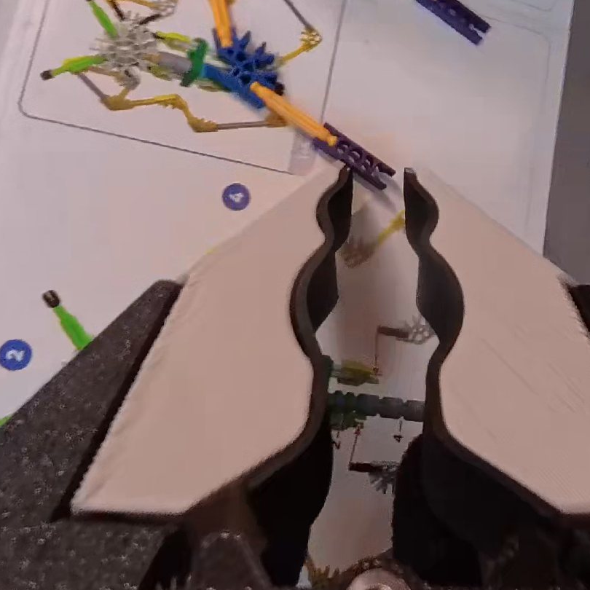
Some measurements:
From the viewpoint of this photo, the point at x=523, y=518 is 6.6 cm away.
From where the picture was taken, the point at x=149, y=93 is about 14.9 cm away.
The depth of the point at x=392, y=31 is 15.5 cm.
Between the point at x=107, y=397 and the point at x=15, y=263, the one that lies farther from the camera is the point at x=15, y=263.
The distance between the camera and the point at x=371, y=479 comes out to 15.4 cm.
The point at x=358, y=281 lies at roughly 15.4 cm from the camera.
